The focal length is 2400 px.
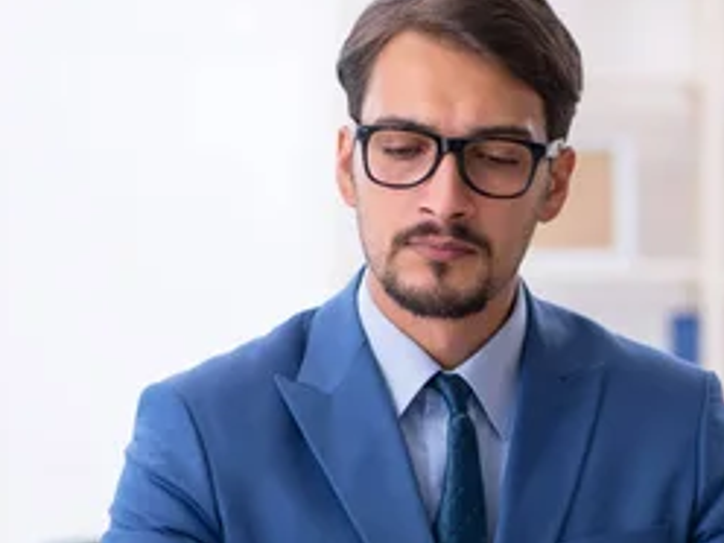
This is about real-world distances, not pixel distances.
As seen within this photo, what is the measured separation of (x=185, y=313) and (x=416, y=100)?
3.71 m

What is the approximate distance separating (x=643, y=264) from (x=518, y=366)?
3.30m

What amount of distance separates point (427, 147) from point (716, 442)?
16.6 inches

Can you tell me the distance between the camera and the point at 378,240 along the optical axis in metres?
2.14

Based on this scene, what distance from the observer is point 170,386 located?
221cm

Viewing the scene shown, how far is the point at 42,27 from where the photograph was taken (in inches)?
230

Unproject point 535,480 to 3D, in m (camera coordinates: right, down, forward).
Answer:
(0.16, 0.19, 2.19)

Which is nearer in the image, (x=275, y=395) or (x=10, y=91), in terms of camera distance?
(x=275, y=395)

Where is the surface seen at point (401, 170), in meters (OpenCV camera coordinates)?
(0.03, -0.09, 2.11)

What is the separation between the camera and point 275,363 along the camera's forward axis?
7.36 feet

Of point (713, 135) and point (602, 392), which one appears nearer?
point (602, 392)

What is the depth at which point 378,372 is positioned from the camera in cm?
222

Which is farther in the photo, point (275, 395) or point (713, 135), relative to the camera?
point (713, 135)

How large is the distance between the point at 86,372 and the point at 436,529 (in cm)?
368

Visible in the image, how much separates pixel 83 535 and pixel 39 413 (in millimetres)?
315

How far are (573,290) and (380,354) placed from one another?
364 cm

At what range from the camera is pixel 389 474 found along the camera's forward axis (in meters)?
2.16

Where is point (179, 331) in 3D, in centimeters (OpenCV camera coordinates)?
(-44, 14, 581)

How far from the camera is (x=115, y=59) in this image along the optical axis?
5830 millimetres

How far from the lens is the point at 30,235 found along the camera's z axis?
5814mm

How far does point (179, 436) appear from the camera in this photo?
2185mm
